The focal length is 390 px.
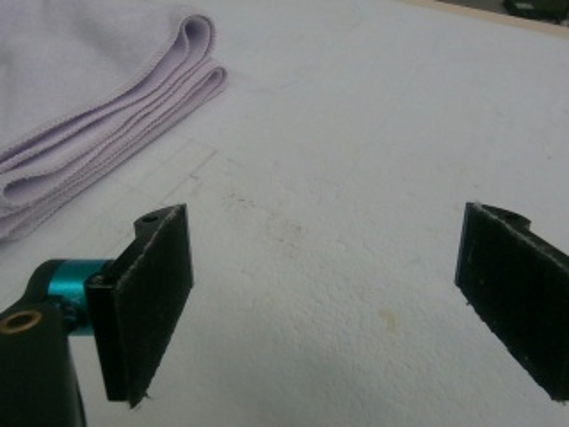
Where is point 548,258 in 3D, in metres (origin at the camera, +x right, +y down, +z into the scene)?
(0.049, 0.008, 0.072)

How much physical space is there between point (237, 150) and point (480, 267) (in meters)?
0.163

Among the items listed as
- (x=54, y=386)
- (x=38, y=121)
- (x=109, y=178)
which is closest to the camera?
(x=54, y=386)

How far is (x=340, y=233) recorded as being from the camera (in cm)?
18.7

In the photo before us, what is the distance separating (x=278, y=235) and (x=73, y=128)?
0.114 metres

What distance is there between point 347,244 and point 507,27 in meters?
0.281

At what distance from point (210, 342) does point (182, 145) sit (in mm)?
125

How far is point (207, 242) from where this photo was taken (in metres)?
0.184

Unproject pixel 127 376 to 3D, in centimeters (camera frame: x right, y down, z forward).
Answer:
(-2.8, 2.9, 6.8)

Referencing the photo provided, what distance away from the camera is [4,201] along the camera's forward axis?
0.169 m

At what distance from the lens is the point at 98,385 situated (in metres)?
0.142

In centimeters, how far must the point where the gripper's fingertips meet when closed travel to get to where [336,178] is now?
10.4

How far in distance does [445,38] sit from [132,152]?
26.3cm

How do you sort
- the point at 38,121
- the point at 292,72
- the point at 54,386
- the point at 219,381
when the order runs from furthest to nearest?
the point at 292,72, the point at 38,121, the point at 219,381, the point at 54,386

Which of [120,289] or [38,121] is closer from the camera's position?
[120,289]

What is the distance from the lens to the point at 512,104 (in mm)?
256

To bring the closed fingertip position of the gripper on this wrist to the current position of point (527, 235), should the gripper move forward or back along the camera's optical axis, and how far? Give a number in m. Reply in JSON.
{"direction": "back", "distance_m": 0.033}

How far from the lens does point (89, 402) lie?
13.8cm

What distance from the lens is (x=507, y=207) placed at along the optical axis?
0.649ft

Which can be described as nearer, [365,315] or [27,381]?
[27,381]

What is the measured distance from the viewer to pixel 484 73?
11.07 inches

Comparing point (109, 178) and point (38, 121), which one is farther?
point (109, 178)

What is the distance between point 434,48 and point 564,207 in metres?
0.169

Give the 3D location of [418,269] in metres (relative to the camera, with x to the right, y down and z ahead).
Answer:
(0.060, 0.025, 0.174)

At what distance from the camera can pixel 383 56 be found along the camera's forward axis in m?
0.299

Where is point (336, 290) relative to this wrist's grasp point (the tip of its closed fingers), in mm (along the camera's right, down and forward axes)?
(14, 27, 54)

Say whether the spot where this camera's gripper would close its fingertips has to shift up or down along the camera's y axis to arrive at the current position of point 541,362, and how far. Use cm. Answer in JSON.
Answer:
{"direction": "down", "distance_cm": 2.2}
